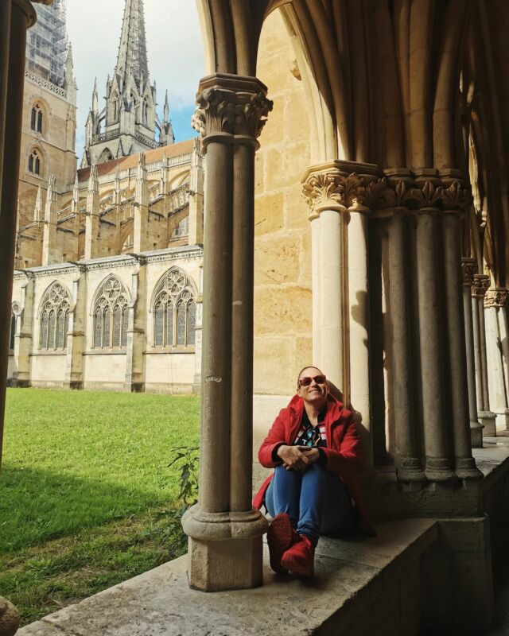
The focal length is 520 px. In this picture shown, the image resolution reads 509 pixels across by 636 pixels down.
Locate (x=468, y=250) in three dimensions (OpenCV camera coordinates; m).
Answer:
(1.94, -0.61, 4.77)

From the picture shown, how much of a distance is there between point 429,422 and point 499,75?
4.17 meters

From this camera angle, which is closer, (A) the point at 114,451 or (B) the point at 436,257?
(B) the point at 436,257

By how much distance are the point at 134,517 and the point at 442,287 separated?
3031mm

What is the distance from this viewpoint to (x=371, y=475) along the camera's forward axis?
263 cm

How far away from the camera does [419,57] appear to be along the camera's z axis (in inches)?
119

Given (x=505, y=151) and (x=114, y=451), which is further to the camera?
(x=114, y=451)

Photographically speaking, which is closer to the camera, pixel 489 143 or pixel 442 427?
pixel 442 427

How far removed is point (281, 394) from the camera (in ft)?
9.59

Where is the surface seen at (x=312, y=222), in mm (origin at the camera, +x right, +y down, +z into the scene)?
(319, -527, 2908)

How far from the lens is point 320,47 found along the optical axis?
278 centimetres

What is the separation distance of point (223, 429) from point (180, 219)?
25419mm

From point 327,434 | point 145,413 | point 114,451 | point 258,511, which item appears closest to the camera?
point 258,511

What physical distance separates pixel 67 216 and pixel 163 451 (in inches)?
942

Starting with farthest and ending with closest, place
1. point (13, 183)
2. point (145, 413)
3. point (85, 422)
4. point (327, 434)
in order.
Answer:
point (145, 413)
point (85, 422)
point (327, 434)
point (13, 183)

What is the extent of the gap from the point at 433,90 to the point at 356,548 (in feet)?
8.34

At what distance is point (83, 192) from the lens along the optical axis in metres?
35.2

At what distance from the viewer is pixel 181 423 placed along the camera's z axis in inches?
407

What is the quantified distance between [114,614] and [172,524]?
2487 mm

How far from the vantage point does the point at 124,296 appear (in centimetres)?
2222

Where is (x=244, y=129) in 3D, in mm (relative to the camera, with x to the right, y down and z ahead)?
(-37, -693, 1933)

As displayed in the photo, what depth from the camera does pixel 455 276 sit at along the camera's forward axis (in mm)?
2953

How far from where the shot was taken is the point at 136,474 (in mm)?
5746
